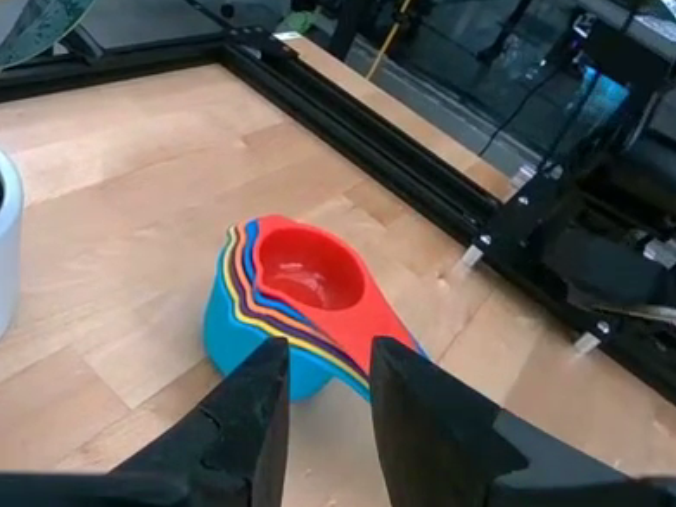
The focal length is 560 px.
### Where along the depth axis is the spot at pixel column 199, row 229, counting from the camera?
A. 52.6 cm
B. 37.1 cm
B

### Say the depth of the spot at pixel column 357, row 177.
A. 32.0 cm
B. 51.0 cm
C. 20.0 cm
B

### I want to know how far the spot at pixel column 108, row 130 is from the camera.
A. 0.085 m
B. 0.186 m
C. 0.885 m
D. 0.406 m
D

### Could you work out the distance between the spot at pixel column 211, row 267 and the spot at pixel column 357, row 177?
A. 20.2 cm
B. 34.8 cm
A

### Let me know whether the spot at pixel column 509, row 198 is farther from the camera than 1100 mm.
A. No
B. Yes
A

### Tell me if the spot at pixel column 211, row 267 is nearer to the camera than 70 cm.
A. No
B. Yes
B

